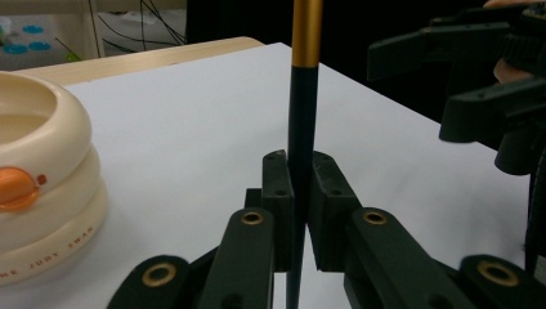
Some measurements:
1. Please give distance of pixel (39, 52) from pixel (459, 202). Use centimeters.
I get 216.9 cm.
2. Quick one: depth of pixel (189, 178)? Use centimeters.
The depth is 27.1 cm.
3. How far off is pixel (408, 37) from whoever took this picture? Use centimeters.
18.1 cm from the camera.
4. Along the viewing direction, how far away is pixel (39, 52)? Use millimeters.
Its depth is about 1636 mm.
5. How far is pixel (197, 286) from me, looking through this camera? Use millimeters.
Approximately 62 mm.
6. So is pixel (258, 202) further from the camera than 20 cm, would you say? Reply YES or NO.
NO.
